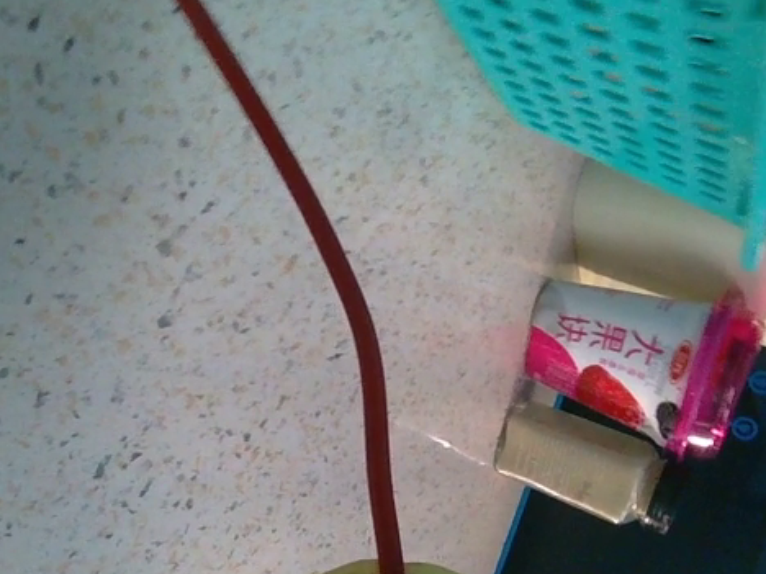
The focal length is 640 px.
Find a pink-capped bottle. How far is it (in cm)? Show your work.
Position in the image: (660, 365)
Opposite edges: (535, 306), (742, 387)
Size in pixels = √((742 − 535)² + (387 − 306)²) = 222 px
Physical size ≈ 11.5 cm
Depth = focal length × physical size / size in pixels = 640 × 11.5 / 222 = 33.2 cm
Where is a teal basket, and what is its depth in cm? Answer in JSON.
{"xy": [686, 80], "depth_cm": 14.4}
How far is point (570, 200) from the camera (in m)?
0.36
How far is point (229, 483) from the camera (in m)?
0.19
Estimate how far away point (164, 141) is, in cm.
13.1
